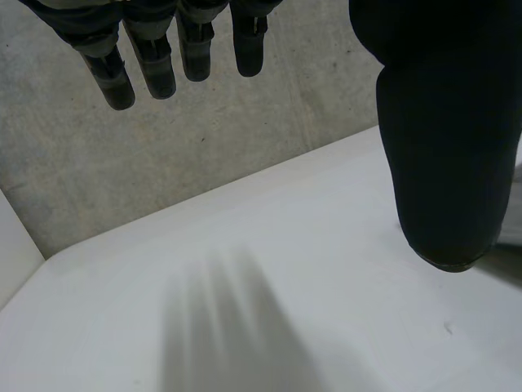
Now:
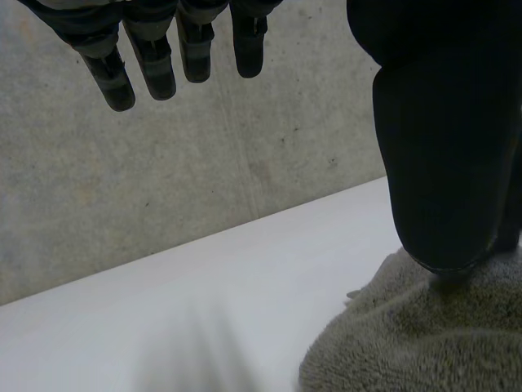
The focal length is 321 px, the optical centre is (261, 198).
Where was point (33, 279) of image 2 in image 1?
[106, 216]
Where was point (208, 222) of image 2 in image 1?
[263, 155]
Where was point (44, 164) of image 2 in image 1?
[103, 103]
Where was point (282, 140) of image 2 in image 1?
[334, 64]
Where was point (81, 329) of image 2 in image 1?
[163, 249]
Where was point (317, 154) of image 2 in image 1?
[371, 78]
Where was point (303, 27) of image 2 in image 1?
out of view
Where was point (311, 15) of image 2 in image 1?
out of view
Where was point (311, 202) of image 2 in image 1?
[367, 130]
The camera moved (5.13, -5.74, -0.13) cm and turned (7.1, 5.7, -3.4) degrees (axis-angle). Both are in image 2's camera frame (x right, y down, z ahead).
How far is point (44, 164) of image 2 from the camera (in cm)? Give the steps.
Same point in image 1: (103, 103)
Lens distortion: small
Without the rotation = (103, 103) rotated by (-7.1, -5.7, 3.4) degrees = (72, 131)
Parallax in y = 131 − 164 = -33 px
Pixels from centre = 131 − 198 = -67 px
Depth = (focal length × move down − pixels from centre × move ahead) ÷ parallax = (321 × (-5.74) − (-67) × (-0.13)) ÷ (-33) = (-1842.54 − 8.71) ÷ (-33) = -1851.25 ÷ (-33) = 56.1 cm
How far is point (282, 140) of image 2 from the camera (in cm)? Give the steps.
Same point in image 1: (334, 64)
Lens distortion: small
Without the rotation = (334, 64) rotated by (-7.1, -5.7, 3.4) degrees = (305, 114)
Parallax in y = 114 − 140 = -26 px
Pixels from centre = 114 − 198 = -84 px
Depth = (focal length × move down − pixels from centre × move ahead) ÷ parallax = (321 × (-5.74) − (-84) × (-0.13)) ÷ (-26) = (-1842.54 − 10.92) ÷ (-26) = -1853.46 ÷ (-26) = 71.3 cm
